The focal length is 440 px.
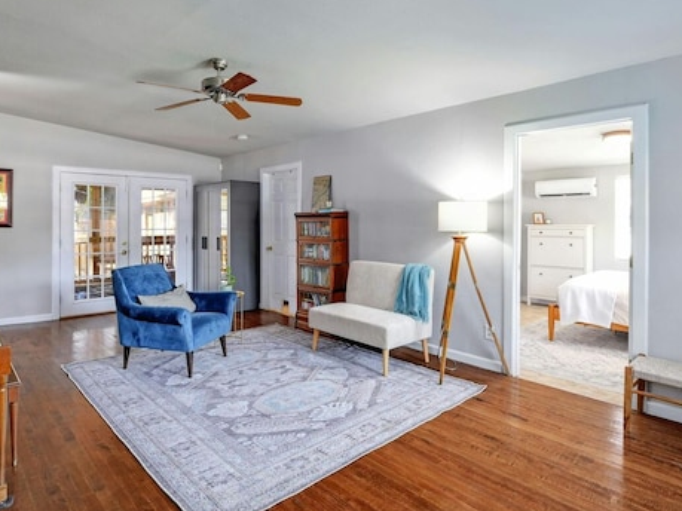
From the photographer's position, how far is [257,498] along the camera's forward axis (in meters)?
2.14

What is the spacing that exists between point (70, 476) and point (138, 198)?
15.9 ft

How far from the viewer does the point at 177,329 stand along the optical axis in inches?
143

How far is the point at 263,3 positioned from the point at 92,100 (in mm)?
3002

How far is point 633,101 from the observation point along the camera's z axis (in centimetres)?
308

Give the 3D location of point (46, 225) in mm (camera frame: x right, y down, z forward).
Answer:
(-3928, -413, 5605)

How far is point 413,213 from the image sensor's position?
452 centimetres

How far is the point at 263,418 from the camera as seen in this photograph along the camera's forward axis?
2941 millimetres

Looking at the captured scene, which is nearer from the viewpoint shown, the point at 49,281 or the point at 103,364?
the point at 103,364

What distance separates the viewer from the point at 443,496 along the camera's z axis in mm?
2217

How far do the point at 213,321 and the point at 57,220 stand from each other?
3.38 meters

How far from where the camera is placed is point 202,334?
380 centimetres

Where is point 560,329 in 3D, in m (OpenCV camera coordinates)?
(2.70, 0.89, 5.58)

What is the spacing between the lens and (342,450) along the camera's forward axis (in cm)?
259

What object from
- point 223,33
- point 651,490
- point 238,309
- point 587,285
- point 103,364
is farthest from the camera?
point 238,309

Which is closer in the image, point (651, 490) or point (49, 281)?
point (651, 490)

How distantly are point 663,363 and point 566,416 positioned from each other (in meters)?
0.71

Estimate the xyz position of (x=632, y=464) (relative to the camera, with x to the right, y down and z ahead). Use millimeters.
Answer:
(1587, 1134, 2543)

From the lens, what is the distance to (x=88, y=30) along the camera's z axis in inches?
108

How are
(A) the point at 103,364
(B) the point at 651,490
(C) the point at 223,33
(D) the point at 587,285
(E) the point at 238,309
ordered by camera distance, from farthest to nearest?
(E) the point at 238,309 → (D) the point at 587,285 → (A) the point at 103,364 → (C) the point at 223,33 → (B) the point at 651,490

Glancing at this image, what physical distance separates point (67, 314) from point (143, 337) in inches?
115

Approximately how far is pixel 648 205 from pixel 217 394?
11.0 feet

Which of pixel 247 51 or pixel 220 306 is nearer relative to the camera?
pixel 247 51
